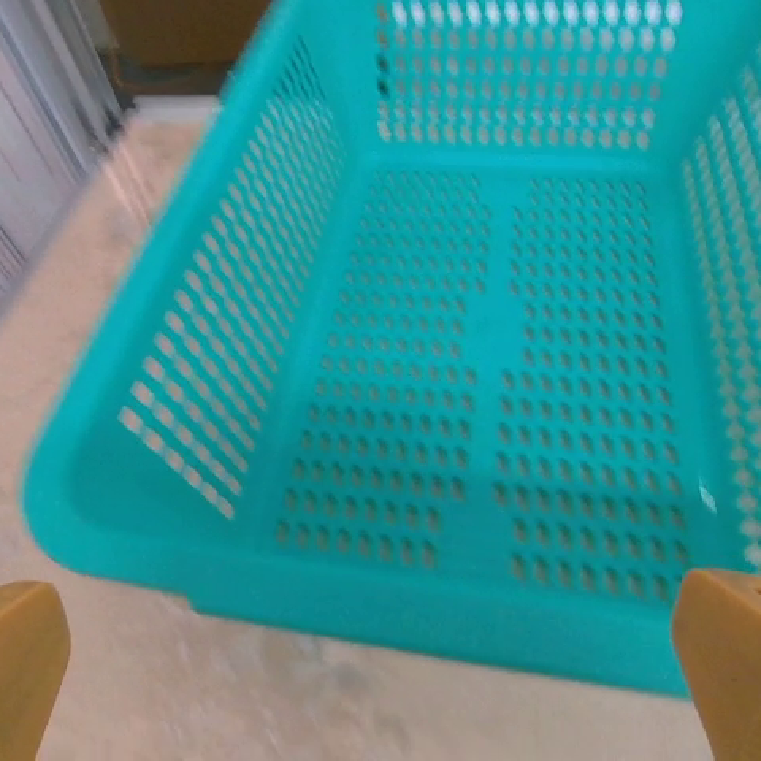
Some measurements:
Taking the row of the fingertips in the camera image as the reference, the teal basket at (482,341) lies above it.
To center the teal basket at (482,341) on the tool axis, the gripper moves 6.1 cm to the right and 5.0 cm down.
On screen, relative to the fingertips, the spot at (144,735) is lower.
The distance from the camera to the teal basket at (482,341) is 31.4 cm.
